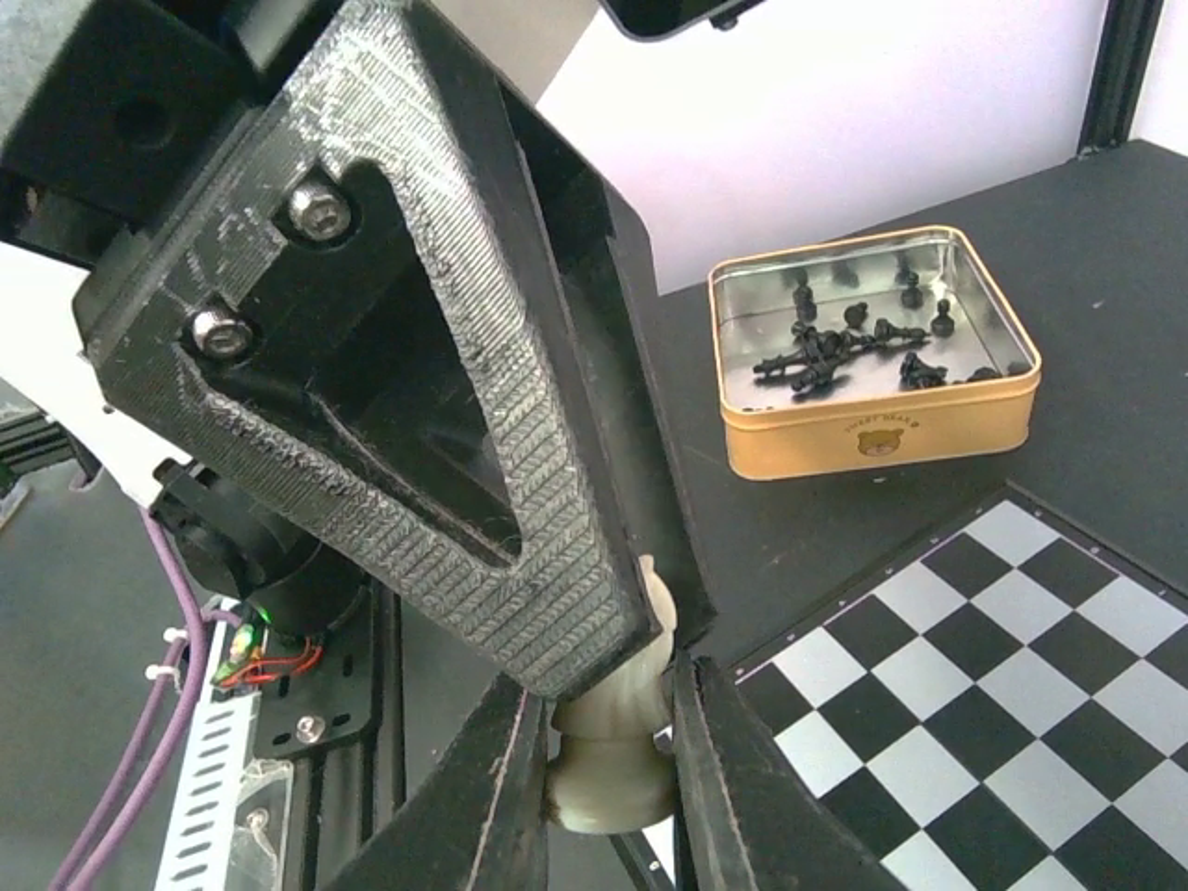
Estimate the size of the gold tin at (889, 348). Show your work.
Real span ≈ 19.7 cm
Edges: (717, 371), (1023, 331)
Span in the image = √((1023 − 717)² + (371 − 331)²) = 309 px
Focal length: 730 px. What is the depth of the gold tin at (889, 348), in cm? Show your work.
Depth = focal length × real span ÷ span in the image = 730 × 19.7 ÷ 309 = 46.5 cm
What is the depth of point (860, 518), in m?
0.426
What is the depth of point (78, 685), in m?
0.481
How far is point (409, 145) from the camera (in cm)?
7.9
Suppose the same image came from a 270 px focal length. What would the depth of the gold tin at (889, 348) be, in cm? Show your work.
Depth = focal length × real span ÷ span in the image = 270 × 19.7 ÷ 309 = 17.2 cm
